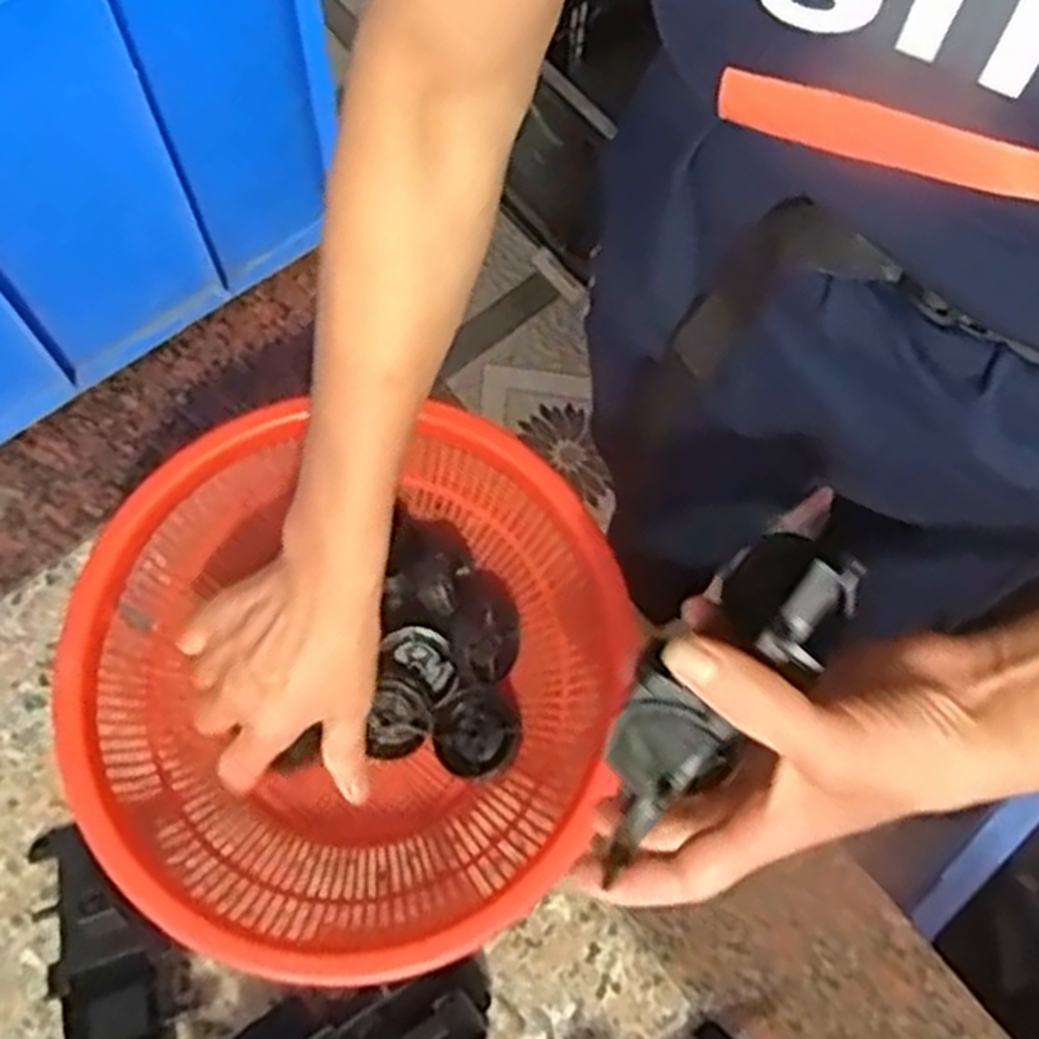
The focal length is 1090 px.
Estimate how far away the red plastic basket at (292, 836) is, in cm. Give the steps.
Opposite edges: (52, 658), (639, 654)
True span ≈ 30.6 cm
Span in the image = √((639 - 52)² + (658 - 654)²) = 587 px
Distance from the camera = focal length · true span / span in the image = 1090 · 30.6 / 587 = 56.8 cm
